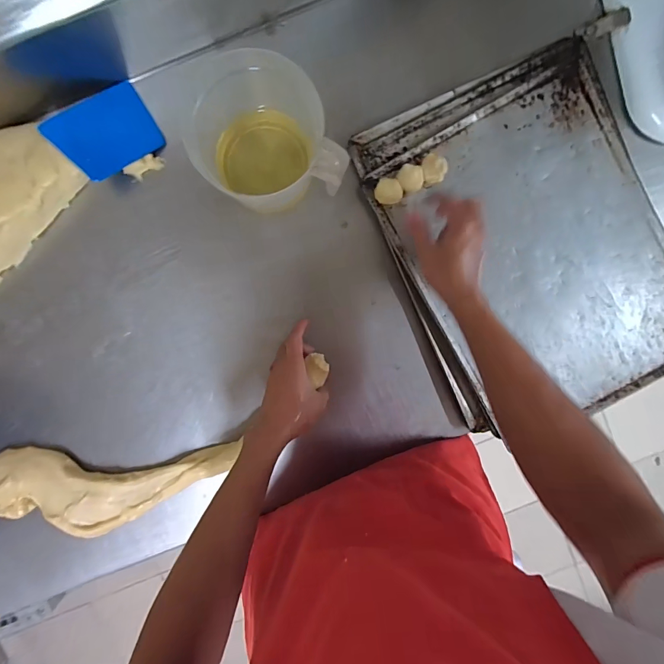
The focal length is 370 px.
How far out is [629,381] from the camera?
552 millimetres

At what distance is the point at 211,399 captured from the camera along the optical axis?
1.749 ft

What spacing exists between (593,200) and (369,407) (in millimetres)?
425

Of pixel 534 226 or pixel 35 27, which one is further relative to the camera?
pixel 534 226

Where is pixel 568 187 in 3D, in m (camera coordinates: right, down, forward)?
(0.326, -0.201, 0.519)

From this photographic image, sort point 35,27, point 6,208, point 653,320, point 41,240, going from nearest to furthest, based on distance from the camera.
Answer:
point 35,27 < point 6,208 < point 41,240 < point 653,320

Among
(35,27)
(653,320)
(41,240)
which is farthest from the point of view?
(653,320)

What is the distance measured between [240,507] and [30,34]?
54.6 cm

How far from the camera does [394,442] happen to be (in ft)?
1.864

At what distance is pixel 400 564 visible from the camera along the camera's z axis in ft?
0.925

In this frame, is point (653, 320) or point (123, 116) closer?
point (123, 116)

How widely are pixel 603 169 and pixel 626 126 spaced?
3.15 inches

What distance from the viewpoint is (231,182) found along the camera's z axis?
1.619 feet

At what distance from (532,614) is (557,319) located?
15.96 inches

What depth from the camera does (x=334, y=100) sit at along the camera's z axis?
49.2cm

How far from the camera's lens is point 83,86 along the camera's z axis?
0.446m

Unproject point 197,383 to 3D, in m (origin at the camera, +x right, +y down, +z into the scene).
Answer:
(-0.194, 0.073, 0.527)

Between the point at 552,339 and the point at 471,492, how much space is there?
9.68 inches

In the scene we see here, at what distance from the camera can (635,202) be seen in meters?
0.518

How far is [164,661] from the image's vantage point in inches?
12.34

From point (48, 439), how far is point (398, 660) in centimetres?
57.7

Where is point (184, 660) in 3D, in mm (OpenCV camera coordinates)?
(-124, 272, 316)

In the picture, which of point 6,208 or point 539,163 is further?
point 539,163
